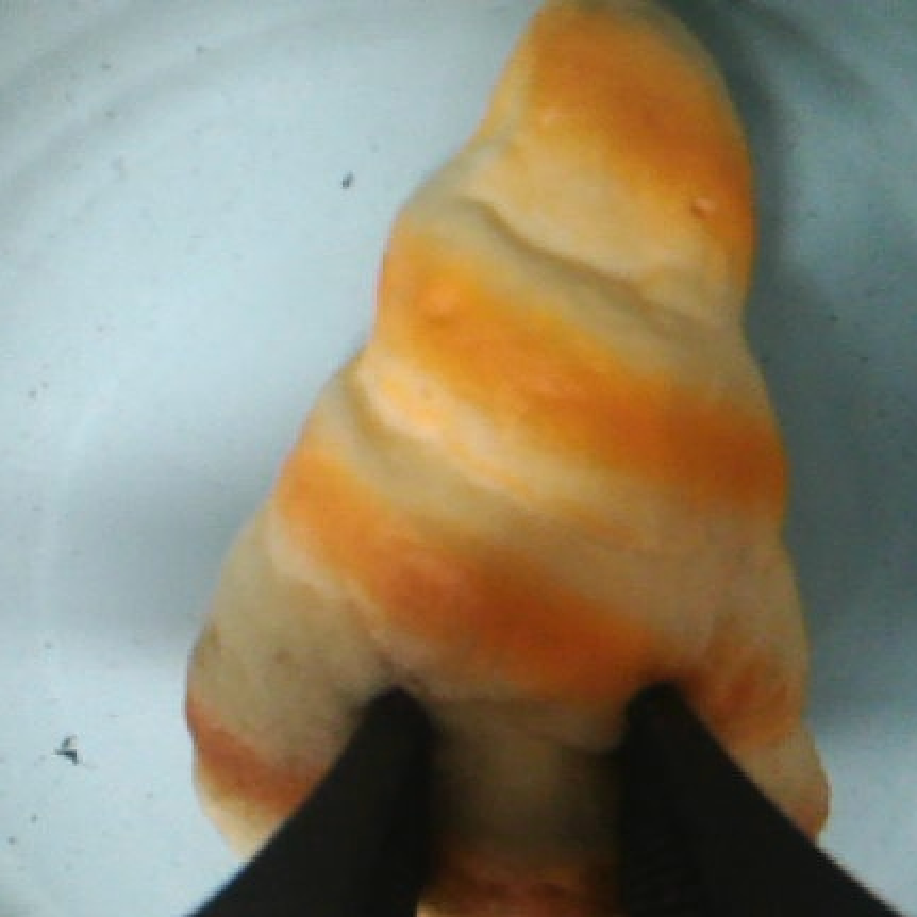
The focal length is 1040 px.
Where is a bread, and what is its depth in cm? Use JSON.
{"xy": [520, 522], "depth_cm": 10.3}
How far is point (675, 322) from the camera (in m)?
0.11
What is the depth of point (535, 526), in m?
0.10
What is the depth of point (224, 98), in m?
0.12
